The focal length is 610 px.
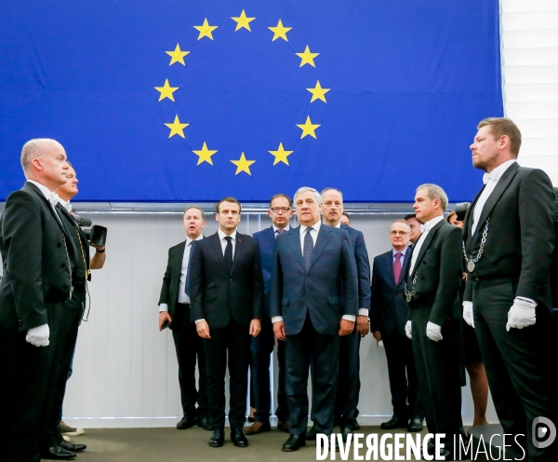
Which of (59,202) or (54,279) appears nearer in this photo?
(54,279)

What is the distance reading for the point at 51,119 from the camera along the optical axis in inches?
208

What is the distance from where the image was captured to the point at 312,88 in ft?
17.9

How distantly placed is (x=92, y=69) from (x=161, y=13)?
0.80 m

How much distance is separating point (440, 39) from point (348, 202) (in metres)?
1.75

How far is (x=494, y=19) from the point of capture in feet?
18.3

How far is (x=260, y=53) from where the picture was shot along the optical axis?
548 centimetres

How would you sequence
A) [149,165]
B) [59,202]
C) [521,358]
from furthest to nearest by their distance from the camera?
[149,165], [59,202], [521,358]

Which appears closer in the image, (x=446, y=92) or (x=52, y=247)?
(x=52, y=247)

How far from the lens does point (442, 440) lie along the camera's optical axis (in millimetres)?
3596

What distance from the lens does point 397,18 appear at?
18.4 ft

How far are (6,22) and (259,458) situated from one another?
4299 mm

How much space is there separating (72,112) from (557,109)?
14.4ft

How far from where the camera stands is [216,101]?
212 inches

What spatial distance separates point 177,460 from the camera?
3.70 meters

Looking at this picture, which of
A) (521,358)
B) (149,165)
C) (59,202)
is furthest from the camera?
(149,165)

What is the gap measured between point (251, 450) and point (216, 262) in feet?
4.21

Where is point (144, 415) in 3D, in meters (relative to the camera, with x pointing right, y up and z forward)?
(-1.17, -1.61, 5.30)

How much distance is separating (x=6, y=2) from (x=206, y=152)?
2251 millimetres

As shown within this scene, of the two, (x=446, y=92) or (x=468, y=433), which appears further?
(x=446, y=92)

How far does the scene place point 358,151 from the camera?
5.39m

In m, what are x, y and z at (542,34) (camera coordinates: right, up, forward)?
(2.47, 1.83, 5.69)

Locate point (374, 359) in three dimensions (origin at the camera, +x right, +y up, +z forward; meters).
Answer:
(0.85, -1.14, 5.43)
